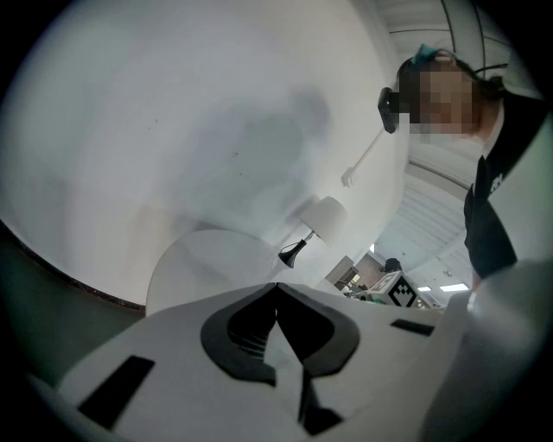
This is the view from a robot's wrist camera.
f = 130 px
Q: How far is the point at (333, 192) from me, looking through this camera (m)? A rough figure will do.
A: ~0.72 meters
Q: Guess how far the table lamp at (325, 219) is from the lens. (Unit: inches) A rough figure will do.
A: ~21 inches
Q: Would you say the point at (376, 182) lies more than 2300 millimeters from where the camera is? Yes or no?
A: No
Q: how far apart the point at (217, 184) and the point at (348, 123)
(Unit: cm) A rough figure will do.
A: ~69 centimeters
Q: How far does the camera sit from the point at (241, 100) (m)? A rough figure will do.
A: ~0.31 meters
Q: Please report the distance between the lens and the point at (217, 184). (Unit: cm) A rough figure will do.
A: ~41 centimeters
